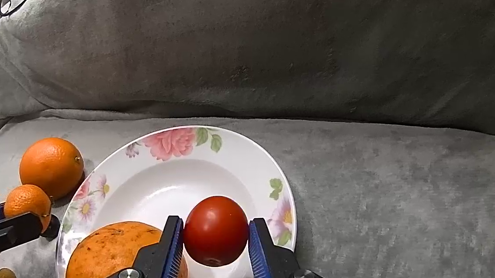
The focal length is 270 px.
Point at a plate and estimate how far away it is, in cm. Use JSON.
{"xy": [167, 178], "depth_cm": 22.5}
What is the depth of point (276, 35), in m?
0.20
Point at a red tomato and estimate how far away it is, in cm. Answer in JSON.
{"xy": [216, 230], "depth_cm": 11.1}
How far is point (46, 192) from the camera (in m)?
0.23
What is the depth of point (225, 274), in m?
0.16
